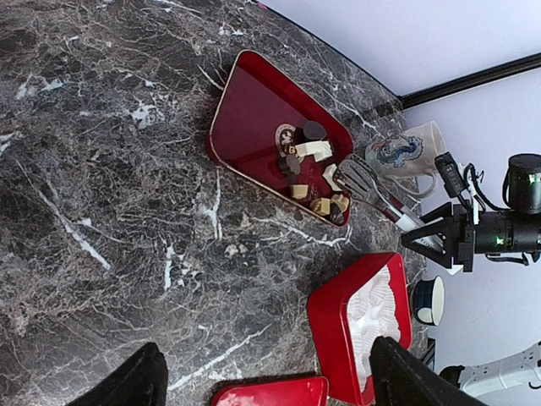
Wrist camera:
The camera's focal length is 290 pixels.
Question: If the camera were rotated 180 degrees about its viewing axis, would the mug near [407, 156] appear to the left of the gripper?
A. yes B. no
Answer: A.

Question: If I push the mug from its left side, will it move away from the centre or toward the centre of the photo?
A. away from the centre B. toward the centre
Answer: A.

